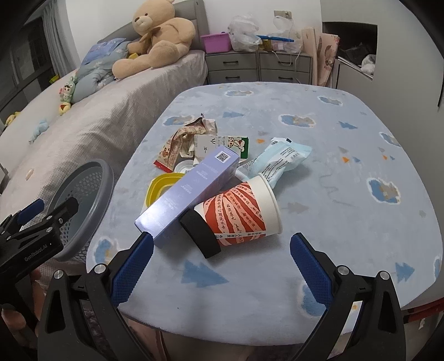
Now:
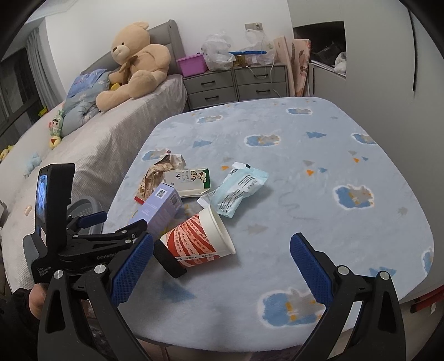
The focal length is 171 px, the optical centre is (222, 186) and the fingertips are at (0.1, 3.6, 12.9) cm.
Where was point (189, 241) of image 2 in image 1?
[237, 215]
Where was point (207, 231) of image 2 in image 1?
[262, 204]
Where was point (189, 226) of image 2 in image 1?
[238, 197]
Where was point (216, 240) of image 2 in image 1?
[270, 216]
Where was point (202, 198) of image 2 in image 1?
[239, 168]
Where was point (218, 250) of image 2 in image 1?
[268, 229]
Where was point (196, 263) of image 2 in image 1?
[236, 242]
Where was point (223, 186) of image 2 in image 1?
[262, 156]
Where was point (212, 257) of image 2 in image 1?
[258, 235]
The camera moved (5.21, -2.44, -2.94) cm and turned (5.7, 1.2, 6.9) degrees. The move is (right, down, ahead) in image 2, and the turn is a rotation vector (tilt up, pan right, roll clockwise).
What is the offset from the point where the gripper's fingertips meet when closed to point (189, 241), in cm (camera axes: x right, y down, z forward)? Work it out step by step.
Same point in image 1: (237, 215)
Lens distortion: small
Without the rotation = (237, 215) rotated by (-5.7, -1.2, -6.9) degrees = (238, 231)
Disparity in x = 238 − 189 = 49 px
Pixels from centre = 238 − 222 = 16 px
Depth = (focal length × move right − pixels from centre × move ahead) ÷ disparity = (171 × 5.21 − 16 × (-2.94)) ÷ 49 = (890.91 − (-47.04)) ÷ 49 = 937.95 ÷ 49 = 19.1 cm
Right of the camera ≈ -3.8 cm
Down from the camera ≈ 6.5 cm
From the fingertips = (right, down, depth) − fingertips = (-3.8, 6.5, 19.1) − (0.1, 3.6, 12.9) = (-3.9, 2.9, 6.2) cm
Would the fingertips close on that exact spot? no
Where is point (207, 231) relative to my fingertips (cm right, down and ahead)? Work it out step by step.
Same point in image 1: (262, 204)
Lens distortion: small
Without the rotation = (262, 204) rotated by (-5.7, -1.2, -6.9) degrees = (262, 216)
Disparity in x = 262 − 207 = 55 px
Pixels from centre = 262 − 222 = 40 px
Depth = (focal length × move right − pixels from centre × move ahead) ÷ disparity = (171 × 5.21 − 40 × (-2.94)) ÷ 55 = (890.91 − (-117.6)) ÷ 55 = 1008.51 ÷ 55 = 18.3 cm
Right of the camera ≈ -1.6 cm
Down from the camera ≈ 5.0 cm
From the fingertips = (right, down, depth) − fingertips = (-1.6, 5.0, 18.3) − (0.1, 3.6, 12.9) = (-1.7, 1.4, 5.4) cm
Would the fingertips close on that exact spot? no
